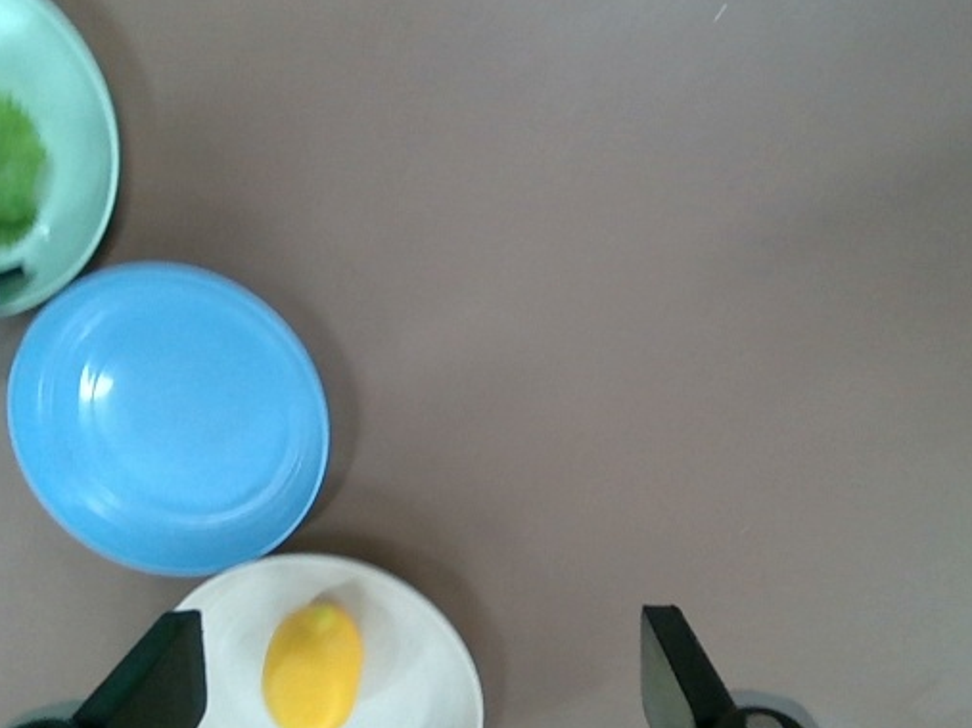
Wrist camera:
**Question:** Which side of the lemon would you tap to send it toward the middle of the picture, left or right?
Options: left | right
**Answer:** left

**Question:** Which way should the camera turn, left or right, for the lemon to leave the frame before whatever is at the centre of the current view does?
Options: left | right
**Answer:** right

